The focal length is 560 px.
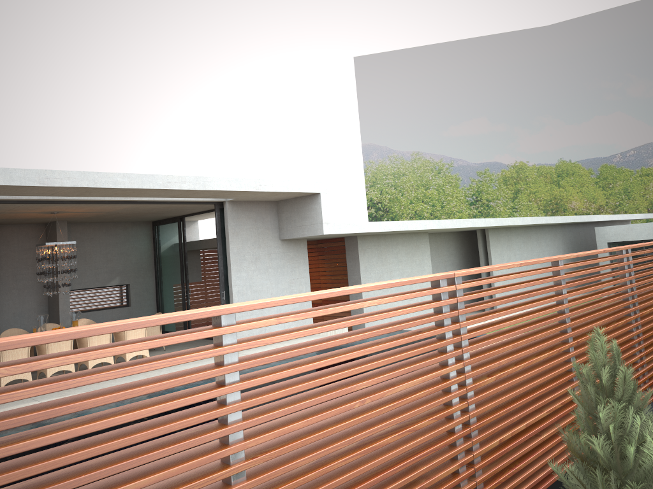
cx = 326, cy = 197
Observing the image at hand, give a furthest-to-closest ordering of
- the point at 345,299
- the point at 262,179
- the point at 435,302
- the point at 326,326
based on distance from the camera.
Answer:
1. the point at 345,299
2. the point at 262,179
3. the point at 435,302
4. the point at 326,326

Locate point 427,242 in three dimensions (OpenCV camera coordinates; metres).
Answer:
(3.13, 1.42, 17.48)

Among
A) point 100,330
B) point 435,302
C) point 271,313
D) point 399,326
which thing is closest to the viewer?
point 100,330

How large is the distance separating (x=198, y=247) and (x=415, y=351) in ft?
42.7

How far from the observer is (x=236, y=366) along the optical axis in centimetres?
252

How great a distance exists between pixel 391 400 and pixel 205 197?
8606 mm

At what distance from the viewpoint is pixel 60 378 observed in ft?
6.78

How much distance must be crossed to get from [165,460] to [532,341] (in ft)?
11.3

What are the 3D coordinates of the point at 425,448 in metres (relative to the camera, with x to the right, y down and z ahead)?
(0.60, 1.53, 3.44)

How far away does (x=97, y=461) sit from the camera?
2149 millimetres

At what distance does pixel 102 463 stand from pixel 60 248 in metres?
12.9

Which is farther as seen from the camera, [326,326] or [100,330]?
[326,326]

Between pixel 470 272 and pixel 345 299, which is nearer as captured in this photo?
pixel 470 272

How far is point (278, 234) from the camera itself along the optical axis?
13.3 metres

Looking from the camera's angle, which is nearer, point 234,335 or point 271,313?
point 234,335

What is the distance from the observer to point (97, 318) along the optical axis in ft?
48.7

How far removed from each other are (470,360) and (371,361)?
993 millimetres

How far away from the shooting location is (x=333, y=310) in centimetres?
299

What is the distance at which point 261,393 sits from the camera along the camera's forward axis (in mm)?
2670

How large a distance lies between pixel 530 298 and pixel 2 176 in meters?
19.1

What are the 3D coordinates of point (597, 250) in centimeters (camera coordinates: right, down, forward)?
(282, 55, 585)

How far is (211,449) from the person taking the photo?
2.44m

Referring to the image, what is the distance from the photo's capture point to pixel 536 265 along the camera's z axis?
22.5 m
